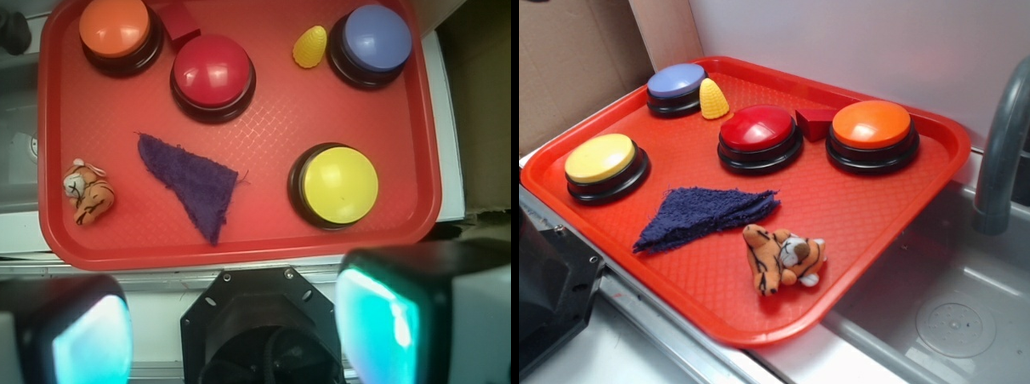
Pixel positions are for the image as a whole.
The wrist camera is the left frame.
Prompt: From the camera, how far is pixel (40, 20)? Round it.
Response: 0.29 m.

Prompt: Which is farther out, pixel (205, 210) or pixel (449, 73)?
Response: Pixel (449, 73).

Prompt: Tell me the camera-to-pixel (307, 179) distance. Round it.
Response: 0.26 m.

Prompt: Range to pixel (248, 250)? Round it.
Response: 0.28 m.

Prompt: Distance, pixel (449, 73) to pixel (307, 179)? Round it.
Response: 0.23 m.

